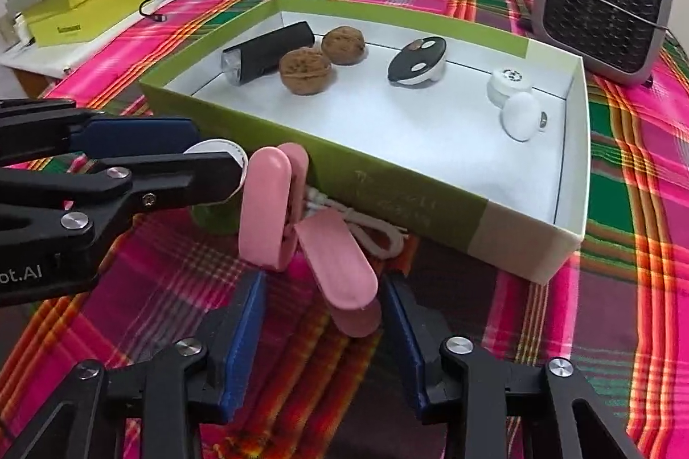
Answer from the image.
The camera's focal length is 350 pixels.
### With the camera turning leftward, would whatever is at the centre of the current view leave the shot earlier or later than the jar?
earlier

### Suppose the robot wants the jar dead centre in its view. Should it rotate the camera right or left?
left

